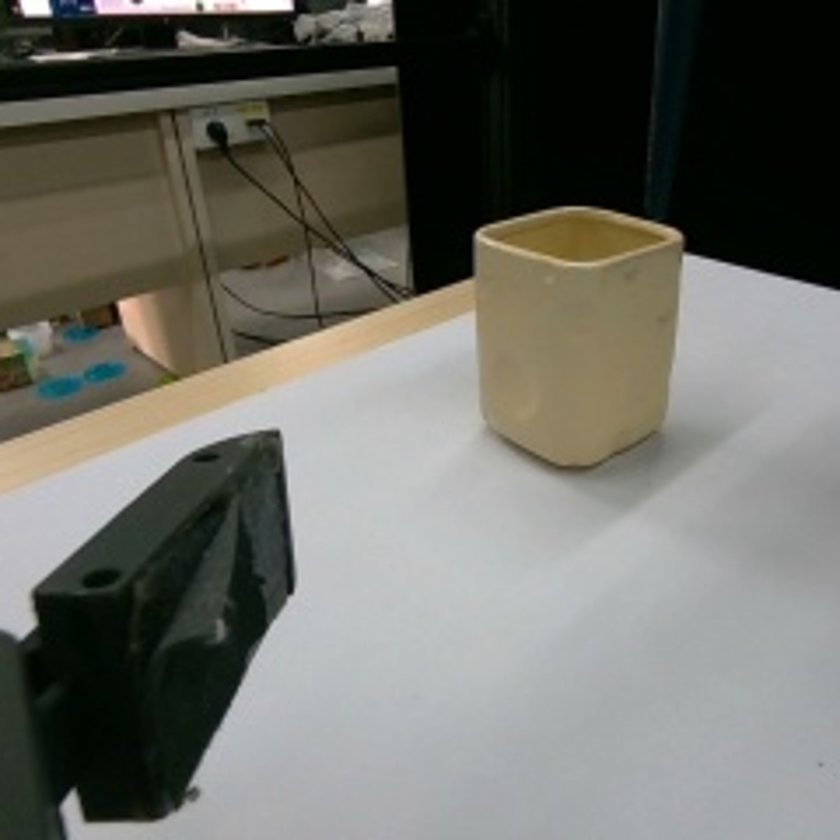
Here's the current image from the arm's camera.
The physical width of the cup at 565,292 comes out to 97 mm.
From where the picture was taken, the cup at 565,292 is about 335 mm away.
The longest visible dimension of the cup at 565,292 is 137 mm.
